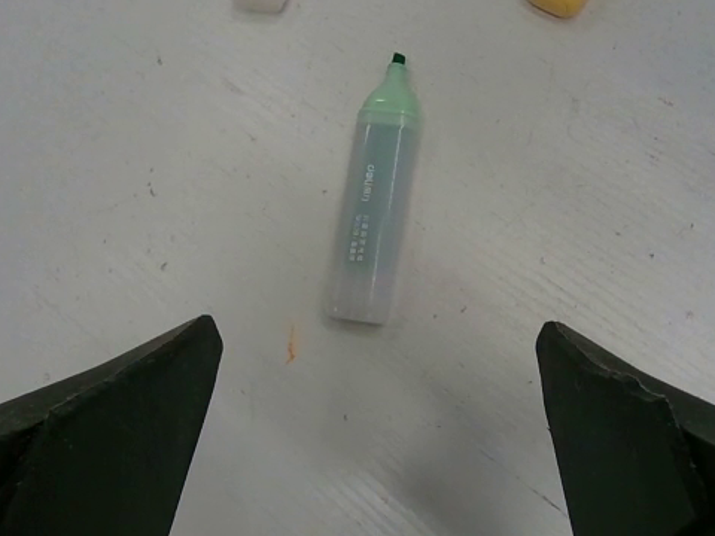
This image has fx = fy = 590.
Planning a pinch grasp: is the mint-green marker at <389, 119> narrower than the 0.0093m finger gap? Answer: nope
Sanity check: how long is the mint-green marker at <389, 119> really? Answer: ~0.10m
